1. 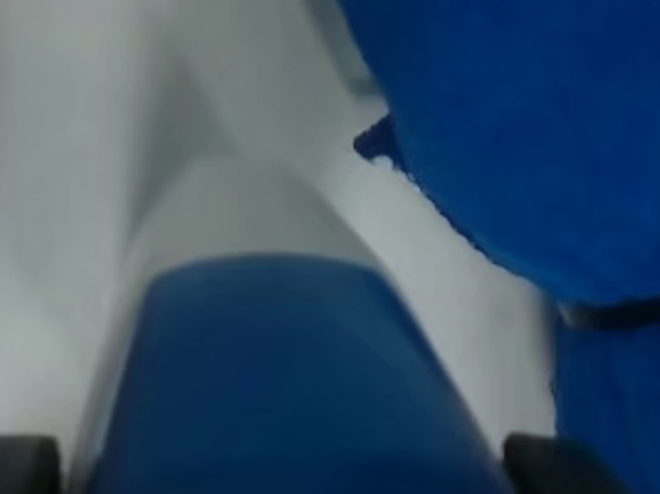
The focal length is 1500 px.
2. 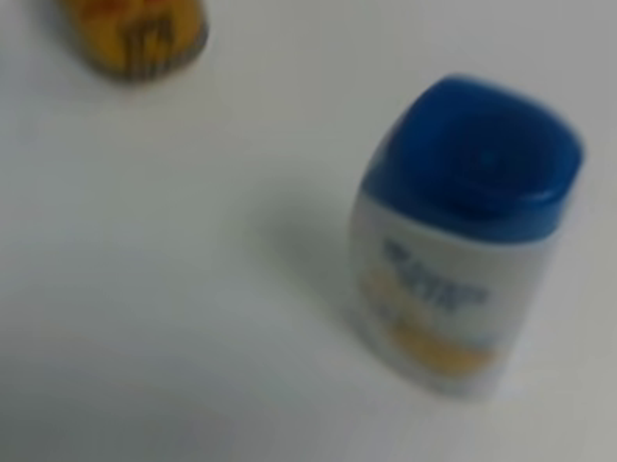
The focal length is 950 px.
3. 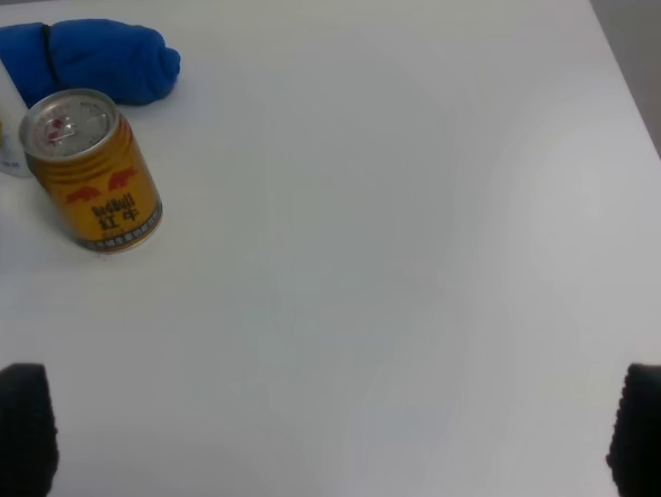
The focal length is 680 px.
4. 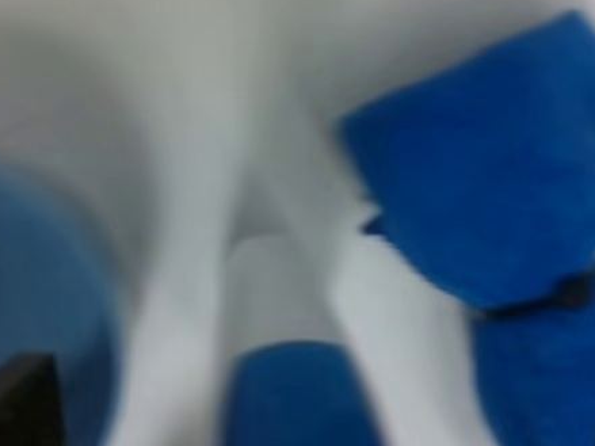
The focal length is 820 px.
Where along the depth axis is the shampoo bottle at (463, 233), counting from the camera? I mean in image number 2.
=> 24.2 centimeters
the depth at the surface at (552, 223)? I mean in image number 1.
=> 22.5 centimeters
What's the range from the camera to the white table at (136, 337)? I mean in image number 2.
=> 38.6 centimeters
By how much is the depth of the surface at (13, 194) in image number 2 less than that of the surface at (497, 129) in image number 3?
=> 11.2 centimeters
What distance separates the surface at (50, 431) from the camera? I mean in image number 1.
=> 26.5 centimeters
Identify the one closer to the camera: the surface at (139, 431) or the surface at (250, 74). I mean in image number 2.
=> The surface at (139, 431)
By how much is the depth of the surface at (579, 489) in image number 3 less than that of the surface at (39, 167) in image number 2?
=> 5.8 centimeters
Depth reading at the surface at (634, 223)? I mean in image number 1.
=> 22.3 centimeters
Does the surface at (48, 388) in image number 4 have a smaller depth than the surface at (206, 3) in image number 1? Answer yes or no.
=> Yes
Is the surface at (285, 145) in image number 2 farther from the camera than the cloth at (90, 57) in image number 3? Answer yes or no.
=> No
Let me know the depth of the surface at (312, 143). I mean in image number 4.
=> 26.3 centimeters
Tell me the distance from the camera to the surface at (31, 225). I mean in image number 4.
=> 25.5 centimeters
